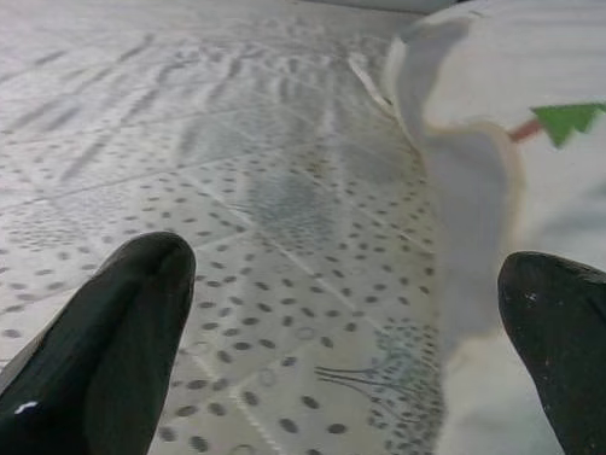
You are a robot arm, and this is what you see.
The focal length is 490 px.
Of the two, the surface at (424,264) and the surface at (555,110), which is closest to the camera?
surface at (555,110)

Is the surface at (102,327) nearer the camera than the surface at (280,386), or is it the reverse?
surface at (102,327)

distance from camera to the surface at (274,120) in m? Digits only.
0.530

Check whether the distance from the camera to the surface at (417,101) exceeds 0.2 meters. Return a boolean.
True

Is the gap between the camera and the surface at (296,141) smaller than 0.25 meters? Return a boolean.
False

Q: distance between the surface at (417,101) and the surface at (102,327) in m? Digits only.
0.416

